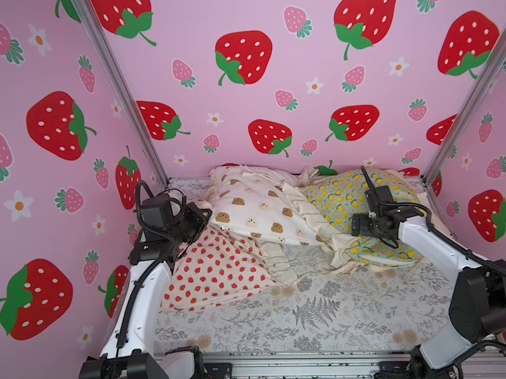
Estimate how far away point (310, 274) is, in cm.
95.5
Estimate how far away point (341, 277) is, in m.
0.941
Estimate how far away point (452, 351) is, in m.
0.566
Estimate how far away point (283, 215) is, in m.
0.905
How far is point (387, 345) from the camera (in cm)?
81.1
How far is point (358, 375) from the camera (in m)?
0.770
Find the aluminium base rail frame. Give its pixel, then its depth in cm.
(354, 377), 76.9 cm
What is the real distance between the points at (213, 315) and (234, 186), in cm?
42.1
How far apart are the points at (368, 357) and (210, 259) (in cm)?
56.7
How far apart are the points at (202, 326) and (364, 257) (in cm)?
54.2
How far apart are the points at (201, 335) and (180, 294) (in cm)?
14.0
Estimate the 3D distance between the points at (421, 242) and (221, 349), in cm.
62.3
